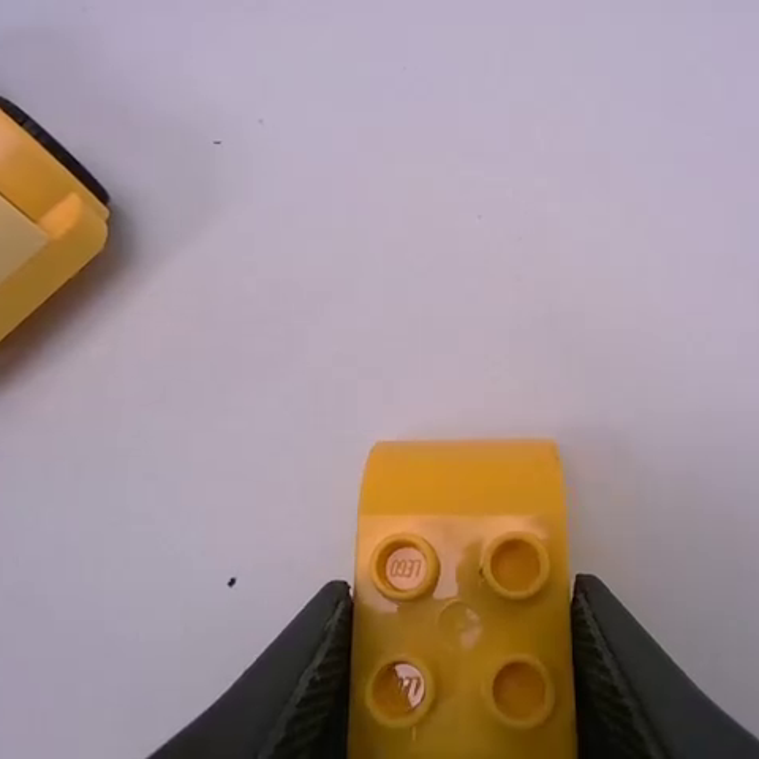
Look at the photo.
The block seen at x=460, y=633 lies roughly one centimetre from the fingertips.
